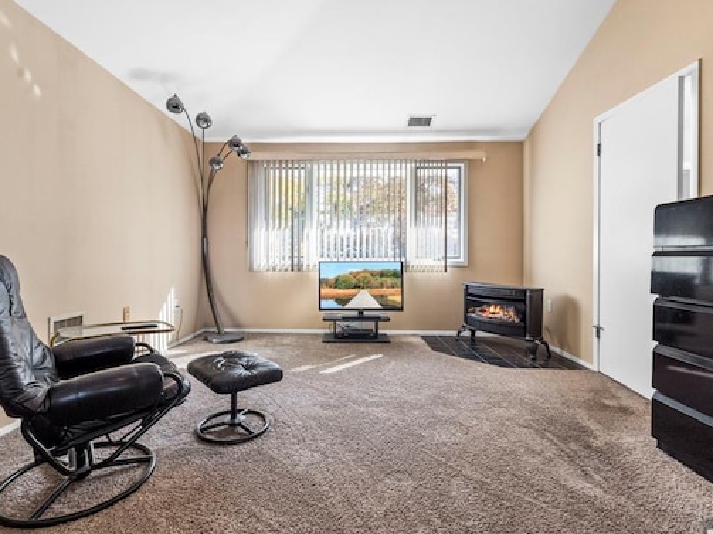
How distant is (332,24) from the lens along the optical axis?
118 inches

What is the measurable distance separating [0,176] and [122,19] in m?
1.37

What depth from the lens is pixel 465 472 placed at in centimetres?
181

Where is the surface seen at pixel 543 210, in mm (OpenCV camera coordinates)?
(2032, -627, 4266)

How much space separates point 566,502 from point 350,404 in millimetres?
1316

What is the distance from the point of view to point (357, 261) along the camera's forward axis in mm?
4474

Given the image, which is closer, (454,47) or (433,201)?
(454,47)

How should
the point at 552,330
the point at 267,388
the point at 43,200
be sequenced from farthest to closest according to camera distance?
the point at 552,330
the point at 267,388
the point at 43,200

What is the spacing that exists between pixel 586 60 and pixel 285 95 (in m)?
2.78

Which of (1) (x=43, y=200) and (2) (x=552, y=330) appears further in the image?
(2) (x=552, y=330)

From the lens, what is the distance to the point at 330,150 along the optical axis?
4.68 meters

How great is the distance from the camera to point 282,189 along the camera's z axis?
15.3 ft

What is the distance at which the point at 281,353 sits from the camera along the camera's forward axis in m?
3.82

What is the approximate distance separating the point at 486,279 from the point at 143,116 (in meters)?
4.11

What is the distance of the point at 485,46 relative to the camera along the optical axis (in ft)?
10.9

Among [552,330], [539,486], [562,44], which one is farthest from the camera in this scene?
[552,330]

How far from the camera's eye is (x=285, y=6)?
2.75 meters

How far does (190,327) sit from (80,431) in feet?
10.00

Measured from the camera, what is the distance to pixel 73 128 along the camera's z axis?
2536 mm

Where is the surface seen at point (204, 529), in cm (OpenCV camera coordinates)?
(-55, 95, 139)

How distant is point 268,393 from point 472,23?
3315 mm

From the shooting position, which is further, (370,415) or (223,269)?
(223,269)

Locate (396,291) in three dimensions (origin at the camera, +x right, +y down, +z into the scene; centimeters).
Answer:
(45, 28, 451)
